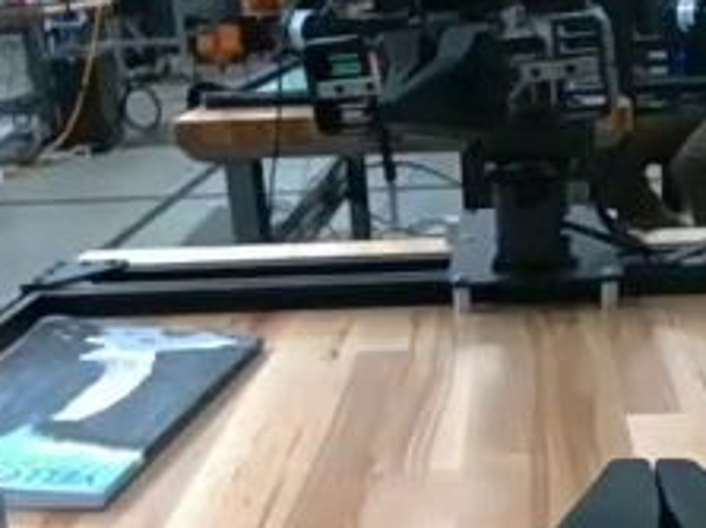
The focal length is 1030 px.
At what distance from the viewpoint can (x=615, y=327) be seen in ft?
2.225

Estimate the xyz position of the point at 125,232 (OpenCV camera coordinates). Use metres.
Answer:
(-0.838, -0.113, 4.202)

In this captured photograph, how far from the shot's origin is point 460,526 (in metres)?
0.462

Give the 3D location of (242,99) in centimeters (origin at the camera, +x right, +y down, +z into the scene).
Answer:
(-18.7, -29.6, 196.7)

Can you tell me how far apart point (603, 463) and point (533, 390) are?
0.322 ft

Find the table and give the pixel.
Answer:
(593, 450)

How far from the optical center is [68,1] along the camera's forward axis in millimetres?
5495

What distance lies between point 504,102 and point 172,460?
0.857 feet

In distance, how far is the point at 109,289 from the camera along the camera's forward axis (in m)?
0.816

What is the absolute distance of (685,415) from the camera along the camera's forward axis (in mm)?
539

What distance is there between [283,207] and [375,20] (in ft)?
4.980

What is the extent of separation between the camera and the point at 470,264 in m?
0.772

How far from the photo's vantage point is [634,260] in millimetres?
745

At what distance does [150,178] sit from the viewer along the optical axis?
510.2 centimetres

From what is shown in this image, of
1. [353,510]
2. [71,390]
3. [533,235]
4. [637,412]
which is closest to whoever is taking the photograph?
[353,510]

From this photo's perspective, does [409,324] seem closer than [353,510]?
No

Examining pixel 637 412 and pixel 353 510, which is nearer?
pixel 353 510

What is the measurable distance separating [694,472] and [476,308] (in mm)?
652
